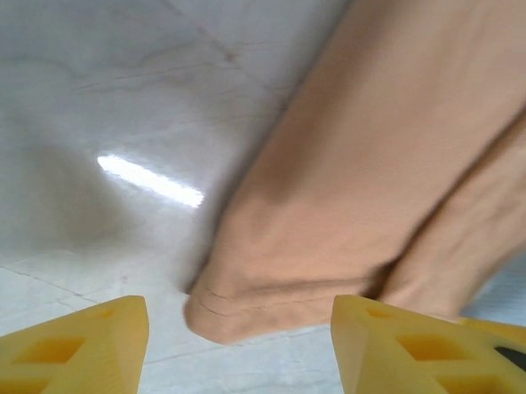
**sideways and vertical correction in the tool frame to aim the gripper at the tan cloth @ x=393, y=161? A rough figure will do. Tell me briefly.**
Move the gripper 5 centimetres right and 3 centimetres up.

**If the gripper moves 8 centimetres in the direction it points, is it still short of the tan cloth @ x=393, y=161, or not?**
No

